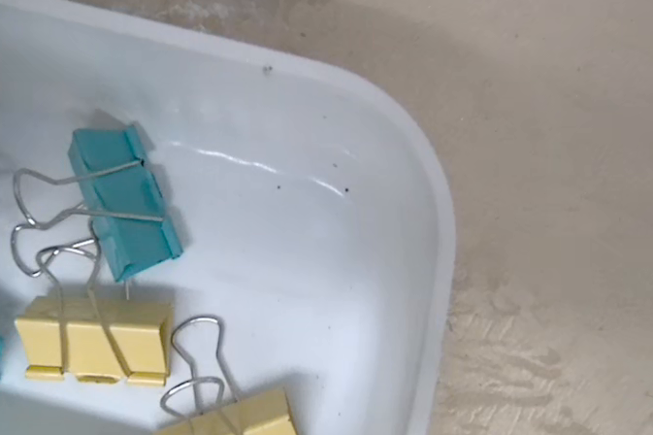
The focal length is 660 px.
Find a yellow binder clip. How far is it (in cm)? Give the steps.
Position in the image: (102, 339)
Edges: (25, 308), (171, 317)
Size in pixels = √((171 - 25)² + (317 - 308)²) = 146 px
Actual size ≈ 5.2 cm
Depth = focal length × actual size / size in pixels = 660 × 5.2 / 146 = 23.5 cm
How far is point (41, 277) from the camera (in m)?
0.254
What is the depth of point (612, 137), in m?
0.267
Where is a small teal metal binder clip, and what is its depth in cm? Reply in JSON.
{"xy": [121, 197], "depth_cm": 24.5}
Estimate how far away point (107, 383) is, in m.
0.241
